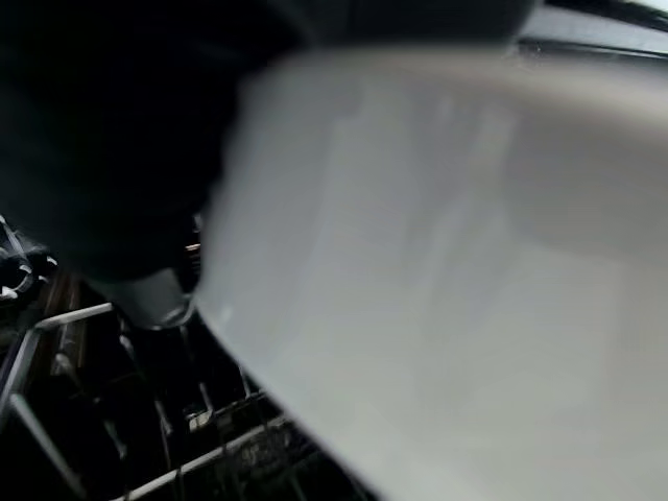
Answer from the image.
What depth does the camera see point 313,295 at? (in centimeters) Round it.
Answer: 7 cm.
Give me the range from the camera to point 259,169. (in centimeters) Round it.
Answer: 7 cm.
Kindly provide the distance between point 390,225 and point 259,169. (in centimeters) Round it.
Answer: 3 cm.
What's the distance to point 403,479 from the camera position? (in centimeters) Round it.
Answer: 8 cm.
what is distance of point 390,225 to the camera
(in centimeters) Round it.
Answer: 7 cm.
